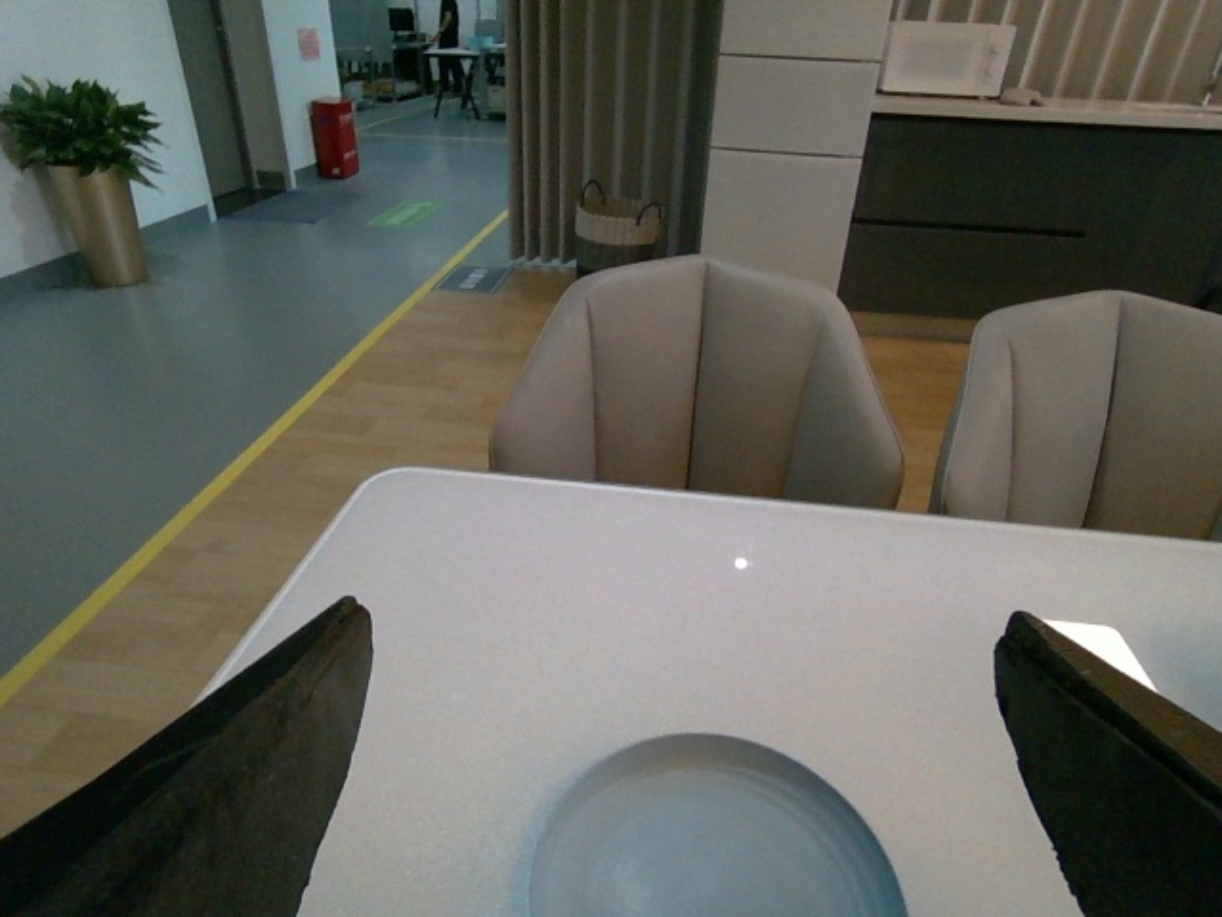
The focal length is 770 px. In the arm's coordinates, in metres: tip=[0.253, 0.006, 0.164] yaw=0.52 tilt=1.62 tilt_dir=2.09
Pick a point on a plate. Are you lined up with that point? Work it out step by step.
Plate: at (707, 841)
Spot straight below the gripper: below the image
Gap right in the image ≈ 0.062 m
Gap up in the image ≈ 0.221 m
Image right, in the arm's axes = (cos(yaw), sin(yaw)) = (cos(0.52), sin(0.52)) = (0.868, 0.497)
Image up, in the arm's axes = (-sin(yaw), cos(yaw)) = (-0.497, 0.868)
Move = gap right * image right + gap up * image up = 0.062 * (0.868, 0.497) + 0.221 * (-0.497, 0.868) = (-0.056, 0.223) m
New position = tip + move = (0.253, 0.006) + (-0.056, 0.223) = (0.197, 0.229) m
Distance to move = sqrt((-0.056)^2 + 0.223^2) = 0.230 m
Lined up (within 0.02 m)? 0.230 >= 0.02, so no
